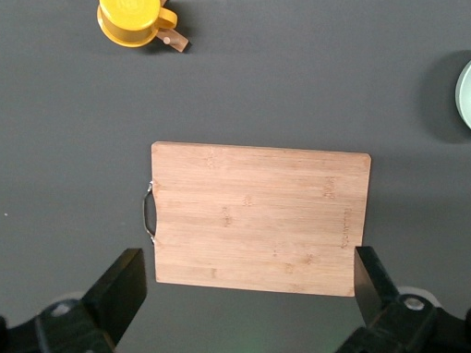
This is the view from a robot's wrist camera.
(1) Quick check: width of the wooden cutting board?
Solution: 32.3 centimeters
